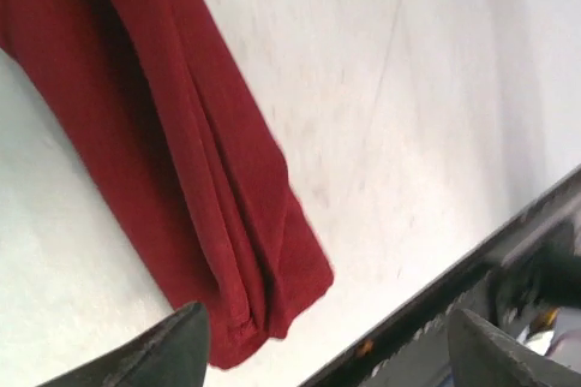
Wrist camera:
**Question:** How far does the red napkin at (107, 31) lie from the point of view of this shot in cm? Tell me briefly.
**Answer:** Looks like 21.2cm.

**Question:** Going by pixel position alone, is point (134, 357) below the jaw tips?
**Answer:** Yes.

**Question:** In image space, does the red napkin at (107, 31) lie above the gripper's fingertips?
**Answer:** Yes.

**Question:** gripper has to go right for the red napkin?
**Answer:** No.

